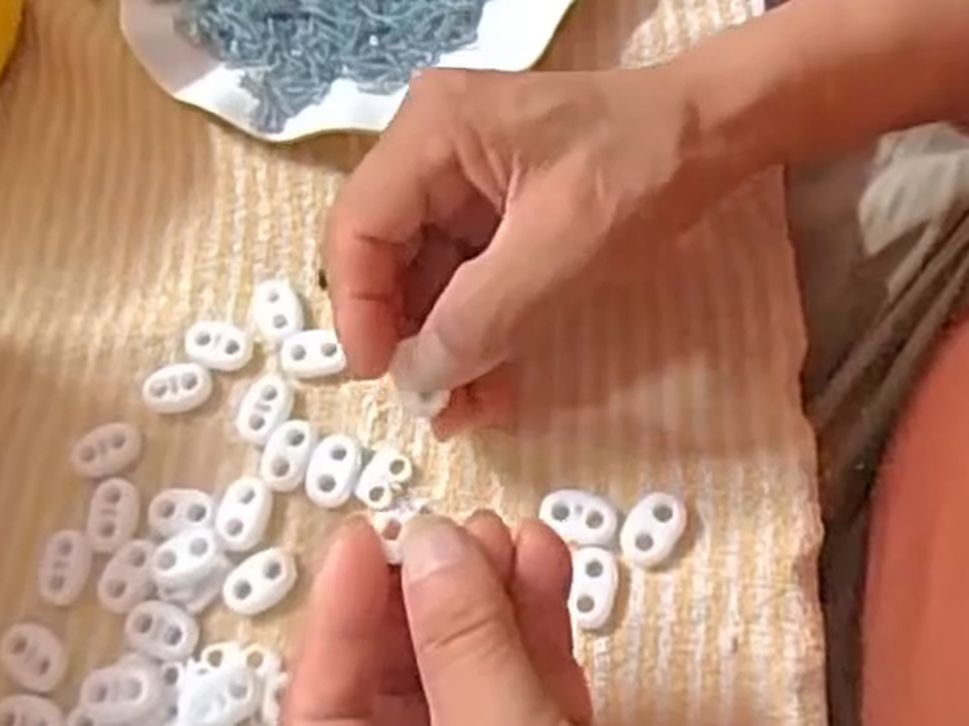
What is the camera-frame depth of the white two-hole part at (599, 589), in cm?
32.1
